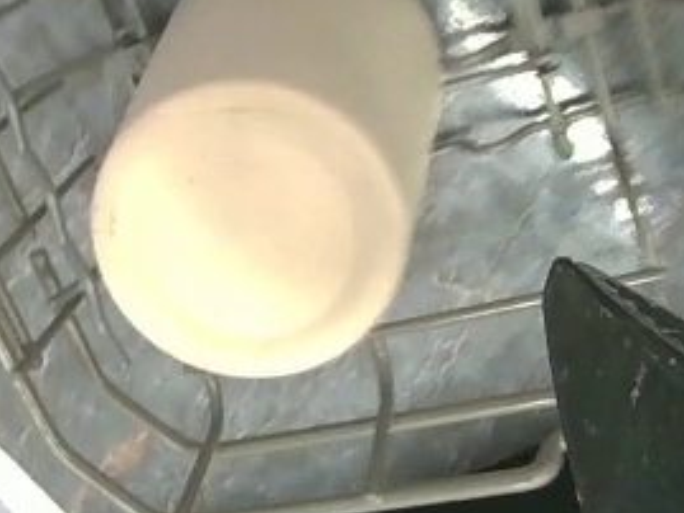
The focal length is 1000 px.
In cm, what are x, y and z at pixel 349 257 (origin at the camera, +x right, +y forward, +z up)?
(0.1, 18.6, 0.0)

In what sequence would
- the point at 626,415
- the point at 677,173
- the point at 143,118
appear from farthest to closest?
the point at 677,173, the point at 143,118, the point at 626,415

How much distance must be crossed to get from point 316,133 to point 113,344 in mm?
217

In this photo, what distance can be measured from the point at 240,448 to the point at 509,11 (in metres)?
0.168

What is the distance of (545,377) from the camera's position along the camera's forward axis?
1.180 ft

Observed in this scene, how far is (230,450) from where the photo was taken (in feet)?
1.081

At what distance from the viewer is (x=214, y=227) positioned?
0.184 m

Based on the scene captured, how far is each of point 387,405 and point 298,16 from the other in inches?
6.39

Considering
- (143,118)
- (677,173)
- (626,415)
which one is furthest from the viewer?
(677,173)

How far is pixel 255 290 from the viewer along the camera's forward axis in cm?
18.9

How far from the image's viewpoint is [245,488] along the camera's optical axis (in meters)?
0.401

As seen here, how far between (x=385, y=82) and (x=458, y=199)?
0.130 m

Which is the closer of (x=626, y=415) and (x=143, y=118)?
(x=626, y=415)

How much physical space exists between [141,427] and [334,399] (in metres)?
0.080

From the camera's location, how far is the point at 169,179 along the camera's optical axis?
0.181 meters

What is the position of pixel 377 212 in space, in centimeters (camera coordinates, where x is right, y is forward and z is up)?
(0.6, 18.3, 0.8)

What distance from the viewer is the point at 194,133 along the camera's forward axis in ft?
0.584

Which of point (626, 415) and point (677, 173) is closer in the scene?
point (626, 415)

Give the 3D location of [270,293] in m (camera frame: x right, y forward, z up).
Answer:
(-0.014, 0.189, -0.007)

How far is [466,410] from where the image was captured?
0.297 metres

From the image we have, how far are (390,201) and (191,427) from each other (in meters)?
0.230

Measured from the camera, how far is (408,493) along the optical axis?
0.883 feet
